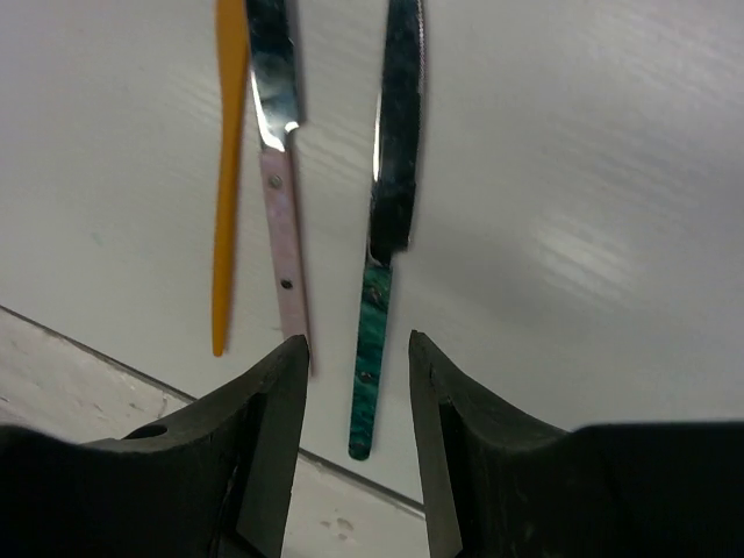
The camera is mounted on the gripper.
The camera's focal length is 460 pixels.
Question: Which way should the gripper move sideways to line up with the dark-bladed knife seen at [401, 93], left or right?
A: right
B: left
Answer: A: right

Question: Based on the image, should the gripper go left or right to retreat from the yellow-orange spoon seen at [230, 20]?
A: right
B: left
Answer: A: right

